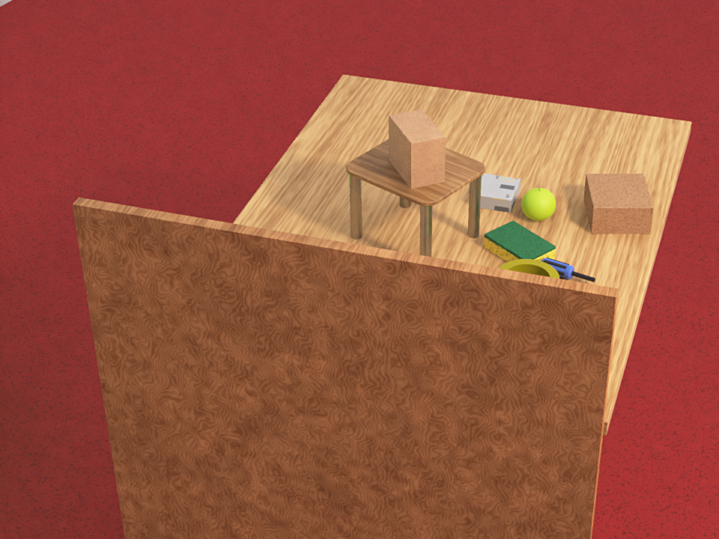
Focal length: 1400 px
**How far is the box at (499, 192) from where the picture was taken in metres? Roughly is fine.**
About 2.6 m

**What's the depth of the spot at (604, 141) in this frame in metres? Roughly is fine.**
About 2.9 m

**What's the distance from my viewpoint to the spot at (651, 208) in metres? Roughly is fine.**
About 2.5 m

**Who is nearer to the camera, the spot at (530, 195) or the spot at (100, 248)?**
The spot at (100, 248)

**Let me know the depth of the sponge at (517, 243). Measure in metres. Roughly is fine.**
About 2.5 m

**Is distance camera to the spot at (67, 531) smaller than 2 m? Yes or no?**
No

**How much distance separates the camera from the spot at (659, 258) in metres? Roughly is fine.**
About 4.0 m

